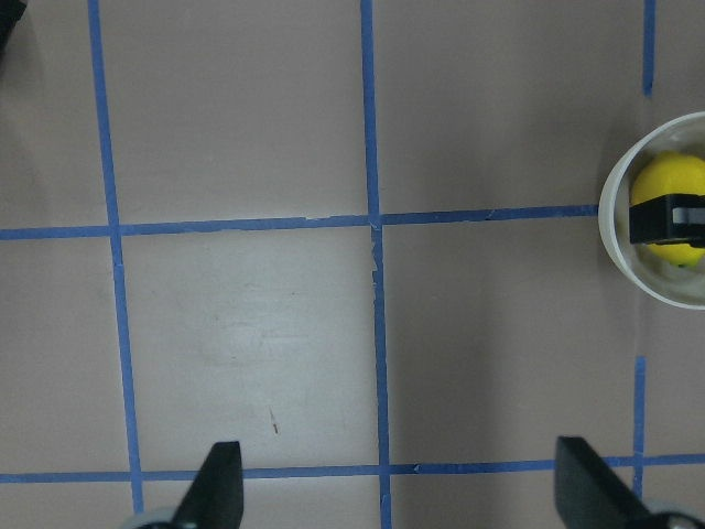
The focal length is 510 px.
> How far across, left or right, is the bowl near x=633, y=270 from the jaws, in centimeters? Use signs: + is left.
-21.9
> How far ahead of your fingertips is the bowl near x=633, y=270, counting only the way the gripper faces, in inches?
10.8
